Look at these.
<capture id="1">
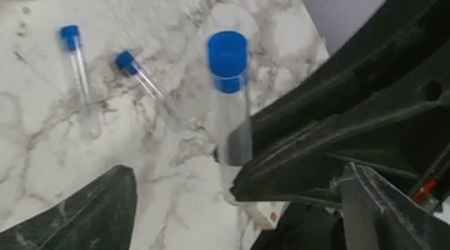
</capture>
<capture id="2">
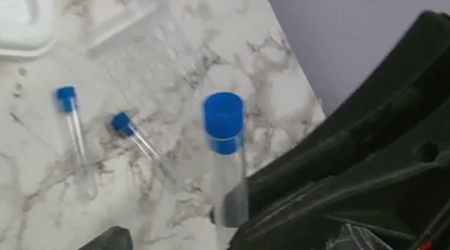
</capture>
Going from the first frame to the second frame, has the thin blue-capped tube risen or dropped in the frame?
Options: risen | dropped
dropped
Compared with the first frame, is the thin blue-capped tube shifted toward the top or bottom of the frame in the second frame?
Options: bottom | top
bottom
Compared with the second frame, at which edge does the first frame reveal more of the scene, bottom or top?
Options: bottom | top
bottom
